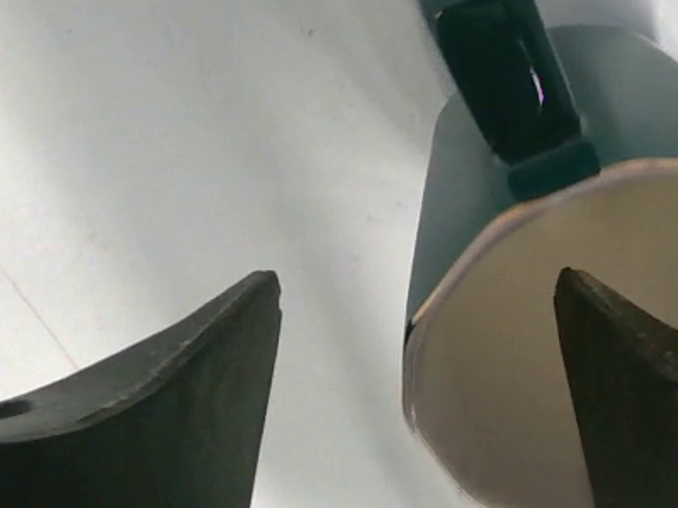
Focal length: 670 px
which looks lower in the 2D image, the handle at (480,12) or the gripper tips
The gripper tips.

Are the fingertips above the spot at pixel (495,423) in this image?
Yes.

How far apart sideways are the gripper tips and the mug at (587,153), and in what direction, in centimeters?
Right: 2.5 centimeters.

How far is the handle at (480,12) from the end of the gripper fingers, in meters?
Roughly 0.072 meters.

